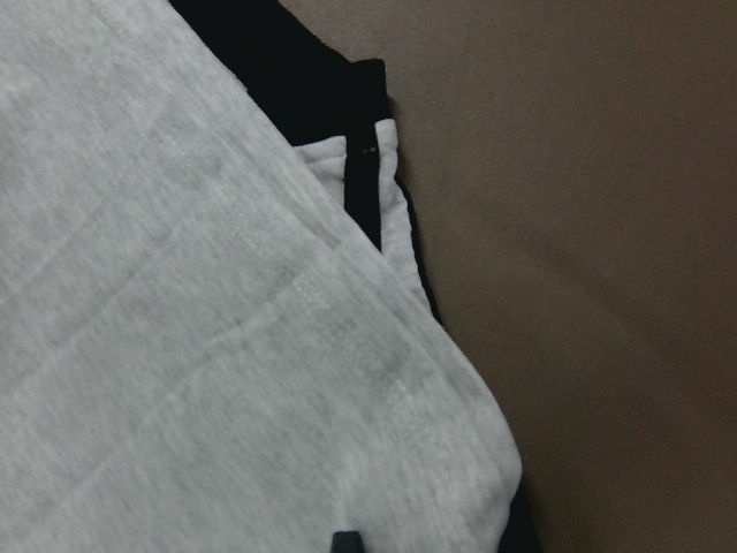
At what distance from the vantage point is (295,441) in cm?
15.9

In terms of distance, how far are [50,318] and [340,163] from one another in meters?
0.111

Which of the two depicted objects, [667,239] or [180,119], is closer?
[667,239]

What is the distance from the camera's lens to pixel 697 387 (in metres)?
0.150

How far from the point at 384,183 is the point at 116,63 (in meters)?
0.106

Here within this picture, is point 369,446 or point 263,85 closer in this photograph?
point 369,446

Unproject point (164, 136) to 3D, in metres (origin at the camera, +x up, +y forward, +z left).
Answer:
(0.047, 0.180, 0.070)

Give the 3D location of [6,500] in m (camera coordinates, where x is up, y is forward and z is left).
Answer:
(-0.073, 0.171, 0.118)

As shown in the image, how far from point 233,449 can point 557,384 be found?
0.324 feet

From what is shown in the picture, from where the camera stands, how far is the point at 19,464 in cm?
17.3

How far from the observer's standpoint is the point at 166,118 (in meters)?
0.181

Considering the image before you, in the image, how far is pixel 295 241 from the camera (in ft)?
0.544

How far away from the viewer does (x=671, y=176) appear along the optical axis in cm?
15.9

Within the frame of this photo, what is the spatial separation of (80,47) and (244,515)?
17.0cm

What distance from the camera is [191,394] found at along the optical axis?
166mm

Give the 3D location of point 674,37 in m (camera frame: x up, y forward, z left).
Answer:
(0.074, 0.165, -0.094)

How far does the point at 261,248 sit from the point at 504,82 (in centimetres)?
9.4

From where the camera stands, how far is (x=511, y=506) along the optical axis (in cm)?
15.3

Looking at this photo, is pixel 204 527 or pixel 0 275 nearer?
pixel 204 527

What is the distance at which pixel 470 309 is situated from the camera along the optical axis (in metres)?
0.162

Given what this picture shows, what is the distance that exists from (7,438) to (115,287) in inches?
2.40
